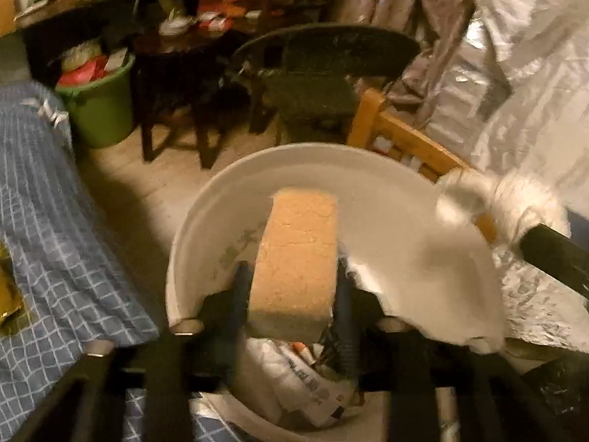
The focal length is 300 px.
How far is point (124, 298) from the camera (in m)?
0.190
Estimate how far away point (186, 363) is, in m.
0.062
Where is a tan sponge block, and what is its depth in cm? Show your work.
Pixel: (293, 288)
Opposite edges: (256, 259), (336, 270)
Apparent size = √((336 − 256)² + (270 − 259)²) = 81 px
Physical size ≈ 2.5 cm
Depth = focal length × physical size ÷ apparent size = 300 × 2.5 ÷ 81 = 9.3 cm
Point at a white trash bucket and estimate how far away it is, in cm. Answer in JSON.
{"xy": [434, 277], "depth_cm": 26.0}
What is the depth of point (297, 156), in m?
0.262
